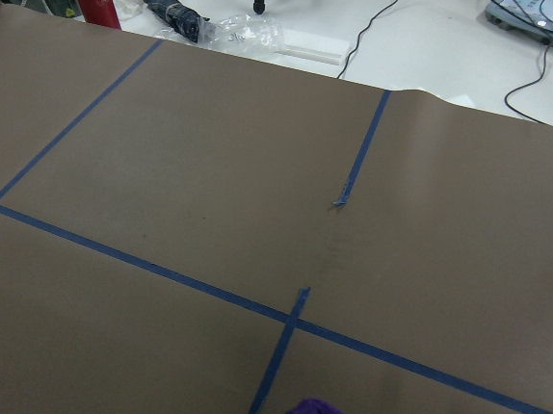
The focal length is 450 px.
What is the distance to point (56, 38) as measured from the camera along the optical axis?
792mm

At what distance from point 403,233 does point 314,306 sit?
13.8cm

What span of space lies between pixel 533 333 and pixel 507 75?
1.984 ft

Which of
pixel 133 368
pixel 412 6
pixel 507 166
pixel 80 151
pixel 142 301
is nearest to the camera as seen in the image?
pixel 133 368

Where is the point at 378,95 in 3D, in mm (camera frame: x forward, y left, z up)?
(666, -151, 166)

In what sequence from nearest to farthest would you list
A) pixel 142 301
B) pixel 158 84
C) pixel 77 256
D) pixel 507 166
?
pixel 142 301
pixel 77 256
pixel 507 166
pixel 158 84

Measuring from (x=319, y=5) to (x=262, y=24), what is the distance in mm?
165

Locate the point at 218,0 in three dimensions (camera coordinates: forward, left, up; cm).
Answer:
(106.3, 13.8, 49.2)

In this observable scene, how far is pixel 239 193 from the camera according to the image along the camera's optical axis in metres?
0.554

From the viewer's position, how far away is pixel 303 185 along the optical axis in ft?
1.835

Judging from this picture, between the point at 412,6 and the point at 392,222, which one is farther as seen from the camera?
the point at 412,6

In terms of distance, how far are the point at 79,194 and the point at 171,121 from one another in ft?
0.544

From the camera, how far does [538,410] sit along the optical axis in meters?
0.387

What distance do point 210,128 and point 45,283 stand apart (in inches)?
11.40

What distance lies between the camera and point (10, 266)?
1.629 feet

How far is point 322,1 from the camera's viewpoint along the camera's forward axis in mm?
1057

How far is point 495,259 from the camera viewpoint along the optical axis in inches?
19.07

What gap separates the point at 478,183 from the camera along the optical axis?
1.814 feet

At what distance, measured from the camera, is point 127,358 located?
0.427 m

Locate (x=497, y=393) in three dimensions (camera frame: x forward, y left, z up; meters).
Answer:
(0.397, -0.196, -0.166)

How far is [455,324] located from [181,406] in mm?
270

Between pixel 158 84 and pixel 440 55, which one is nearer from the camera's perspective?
pixel 158 84

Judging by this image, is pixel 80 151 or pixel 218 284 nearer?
pixel 218 284
